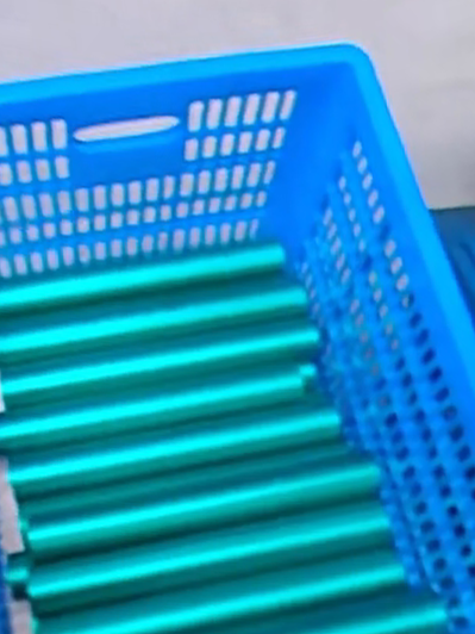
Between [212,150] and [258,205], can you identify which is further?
[258,205]

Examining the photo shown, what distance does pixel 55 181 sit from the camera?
937mm

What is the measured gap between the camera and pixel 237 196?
3.422 ft

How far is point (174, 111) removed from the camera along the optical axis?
2.854 feet

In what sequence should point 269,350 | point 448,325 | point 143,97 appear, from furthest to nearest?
point 269,350 > point 143,97 > point 448,325

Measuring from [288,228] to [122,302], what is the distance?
215mm

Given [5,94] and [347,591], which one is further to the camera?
[347,591]

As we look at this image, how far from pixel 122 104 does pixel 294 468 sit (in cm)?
41.4

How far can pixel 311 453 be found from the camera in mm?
980

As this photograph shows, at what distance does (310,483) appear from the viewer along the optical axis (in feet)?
3.10

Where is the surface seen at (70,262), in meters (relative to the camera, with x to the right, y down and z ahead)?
(-0.198, -0.064, 1.060)

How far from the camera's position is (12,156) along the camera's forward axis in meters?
0.89

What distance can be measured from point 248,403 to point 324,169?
26.9 cm

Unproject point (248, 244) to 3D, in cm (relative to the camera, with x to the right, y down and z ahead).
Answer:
(1.2, -8.8, 112.7)

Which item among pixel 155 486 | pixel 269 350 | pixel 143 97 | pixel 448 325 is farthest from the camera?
pixel 269 350

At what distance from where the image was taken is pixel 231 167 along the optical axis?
0.99 meters

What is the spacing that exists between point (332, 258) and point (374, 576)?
0.34 meters

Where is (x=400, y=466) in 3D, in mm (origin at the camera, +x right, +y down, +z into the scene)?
(159, 147, 891)

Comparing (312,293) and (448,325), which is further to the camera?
(312,293)

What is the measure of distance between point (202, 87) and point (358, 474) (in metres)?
0.42

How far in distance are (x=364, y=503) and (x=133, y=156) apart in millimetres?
424

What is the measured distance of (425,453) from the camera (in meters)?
0.84

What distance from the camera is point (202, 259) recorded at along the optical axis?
110.4 cm
